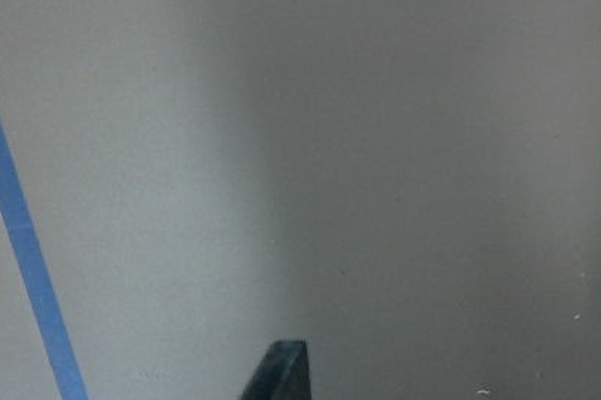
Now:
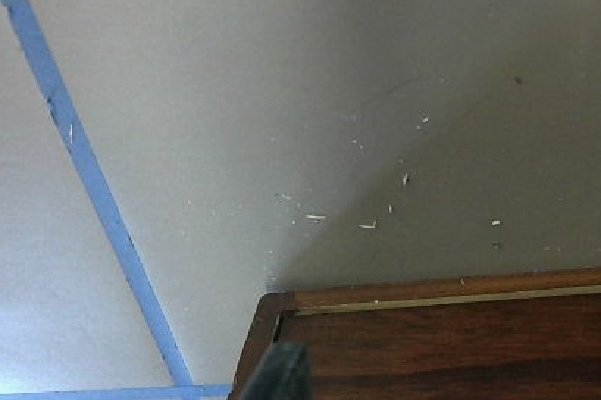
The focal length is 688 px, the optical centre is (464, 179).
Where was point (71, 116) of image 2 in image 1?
out of view
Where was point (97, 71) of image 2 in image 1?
out of view
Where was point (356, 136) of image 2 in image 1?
out of view
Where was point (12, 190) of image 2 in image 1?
out of view
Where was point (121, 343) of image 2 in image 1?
out of view
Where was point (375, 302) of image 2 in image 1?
out of view
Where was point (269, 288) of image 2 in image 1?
out of view
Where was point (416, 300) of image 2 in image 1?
out of view
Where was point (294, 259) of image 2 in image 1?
out of view
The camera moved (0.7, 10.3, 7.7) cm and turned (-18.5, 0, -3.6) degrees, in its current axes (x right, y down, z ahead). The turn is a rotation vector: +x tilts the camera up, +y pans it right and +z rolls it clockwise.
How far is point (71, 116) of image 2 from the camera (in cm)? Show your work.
In image 1: out of view, so can't triangulate
Estimated depth ≈ 26.8 cm
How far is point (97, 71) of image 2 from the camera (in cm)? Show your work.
In image 1: out of view, so can't triangulate
Estimated depth ≈ 25.7 cm
